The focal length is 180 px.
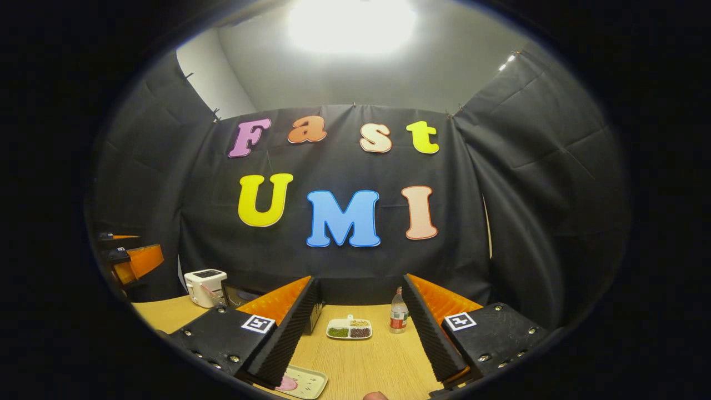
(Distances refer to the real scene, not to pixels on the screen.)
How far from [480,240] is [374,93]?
2.235 meters

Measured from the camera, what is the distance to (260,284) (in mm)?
524

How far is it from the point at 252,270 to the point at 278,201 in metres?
0.418

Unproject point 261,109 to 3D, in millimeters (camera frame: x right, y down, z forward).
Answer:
(-1460, -1631, 2050)

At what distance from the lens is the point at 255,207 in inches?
31.09

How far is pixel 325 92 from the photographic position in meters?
1.886

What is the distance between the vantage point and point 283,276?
0.673m

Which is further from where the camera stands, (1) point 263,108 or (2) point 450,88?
(1) point 263,108

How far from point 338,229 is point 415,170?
0.508m

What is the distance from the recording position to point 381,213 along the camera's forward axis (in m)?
0.796

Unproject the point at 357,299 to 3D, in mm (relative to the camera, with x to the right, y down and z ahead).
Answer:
(0, 499, 712)

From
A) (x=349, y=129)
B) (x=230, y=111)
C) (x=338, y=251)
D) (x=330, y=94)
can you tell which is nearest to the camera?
(x=338, y=251)

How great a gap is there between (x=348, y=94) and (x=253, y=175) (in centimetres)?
189.7

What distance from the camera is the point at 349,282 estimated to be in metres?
0.720

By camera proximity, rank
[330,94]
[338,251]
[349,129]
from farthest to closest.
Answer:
[330,94], [349,129], [338,251]

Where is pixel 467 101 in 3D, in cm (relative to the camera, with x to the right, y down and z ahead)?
(71.9, -75.4, 80.1)

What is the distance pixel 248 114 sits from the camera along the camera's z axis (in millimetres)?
981

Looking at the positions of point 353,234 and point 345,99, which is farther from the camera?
point 345,99

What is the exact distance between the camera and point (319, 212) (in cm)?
78.5

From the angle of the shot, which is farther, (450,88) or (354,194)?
(450,88)

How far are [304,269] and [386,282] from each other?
0.375 metres

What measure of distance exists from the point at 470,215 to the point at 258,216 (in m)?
1.062

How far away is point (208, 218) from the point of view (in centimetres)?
76.4
